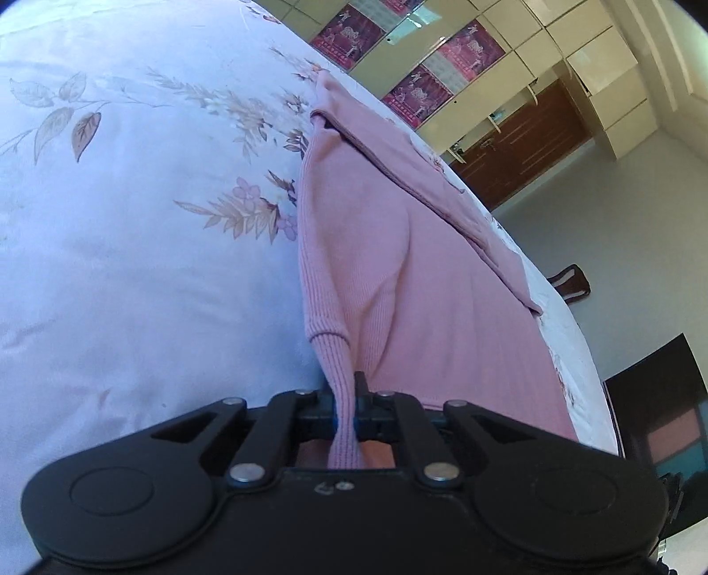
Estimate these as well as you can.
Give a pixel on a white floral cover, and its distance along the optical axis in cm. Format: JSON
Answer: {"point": [133, 221], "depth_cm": 11.5}
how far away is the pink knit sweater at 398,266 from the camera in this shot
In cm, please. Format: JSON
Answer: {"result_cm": 23.7}
